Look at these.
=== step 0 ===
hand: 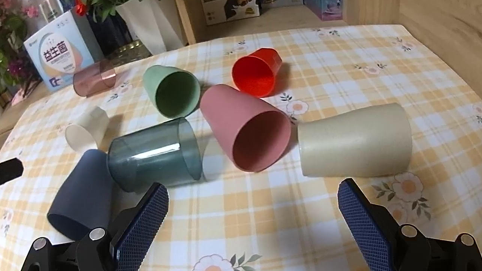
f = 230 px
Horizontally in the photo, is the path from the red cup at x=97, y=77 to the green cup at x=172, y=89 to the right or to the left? right
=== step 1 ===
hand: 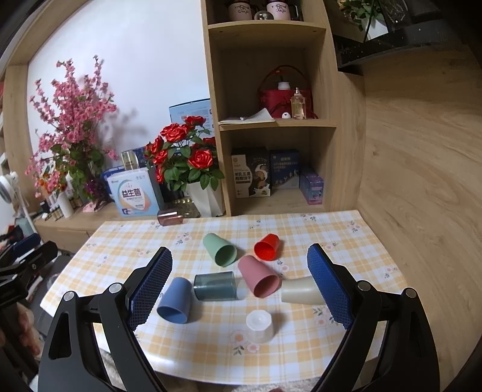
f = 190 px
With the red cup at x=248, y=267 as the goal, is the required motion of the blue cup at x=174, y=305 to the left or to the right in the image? right
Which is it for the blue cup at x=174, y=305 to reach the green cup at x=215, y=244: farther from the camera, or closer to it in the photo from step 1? farther
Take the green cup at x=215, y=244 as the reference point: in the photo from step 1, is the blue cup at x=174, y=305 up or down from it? down
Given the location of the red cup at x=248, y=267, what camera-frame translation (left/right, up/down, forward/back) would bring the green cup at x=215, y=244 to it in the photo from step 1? 8.9cm to the right, then 3.8cm down, then 7.9cm back
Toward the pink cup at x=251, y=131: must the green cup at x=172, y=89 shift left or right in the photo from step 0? right
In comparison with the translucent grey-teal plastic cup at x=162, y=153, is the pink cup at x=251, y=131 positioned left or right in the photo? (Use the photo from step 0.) right
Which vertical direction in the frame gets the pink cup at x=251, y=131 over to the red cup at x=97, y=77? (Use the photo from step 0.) up
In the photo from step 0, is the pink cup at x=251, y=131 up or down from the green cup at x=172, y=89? down
